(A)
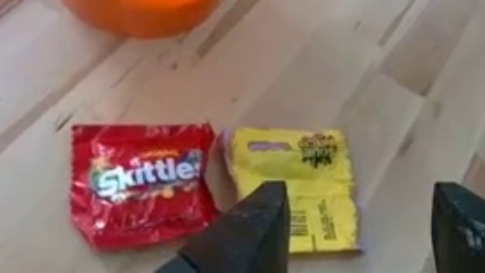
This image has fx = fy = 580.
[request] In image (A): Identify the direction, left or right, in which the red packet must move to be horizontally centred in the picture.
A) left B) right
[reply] B)
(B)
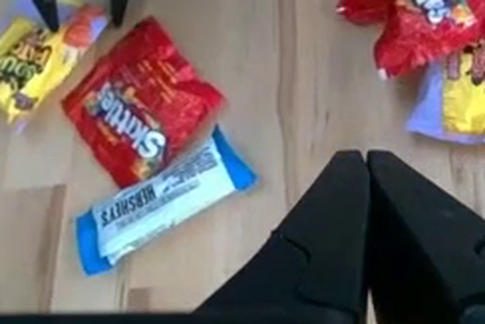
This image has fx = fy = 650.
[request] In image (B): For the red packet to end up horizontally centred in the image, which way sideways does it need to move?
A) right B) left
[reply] A)
